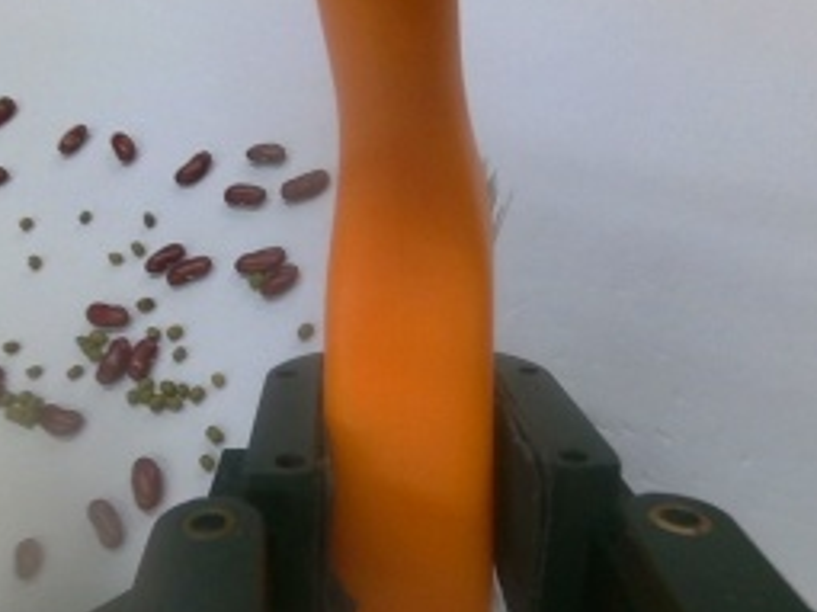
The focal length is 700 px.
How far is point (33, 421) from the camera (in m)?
0.22
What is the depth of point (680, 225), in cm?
21.1
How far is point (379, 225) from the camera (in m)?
0.09
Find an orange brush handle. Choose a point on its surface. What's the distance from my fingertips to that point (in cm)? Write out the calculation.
Where the fingertips would meet: at (393, 407), depth ≈ 11.2 cm
Orange brush handle: at (408, 296), depth ≈ 8.3 cm
Ahead = object depth - fingertip depth = 8.3 - 11.2 = -2.9 cm
Right of the fingertips ≈ 0.0 cm
Down from the fingertips ≈ -1.5 cm
Straight-line distance = √(ahead² + right² + down²) = √((-2.9)² + 0.0² + (-1.5)²) = 3.3 cm
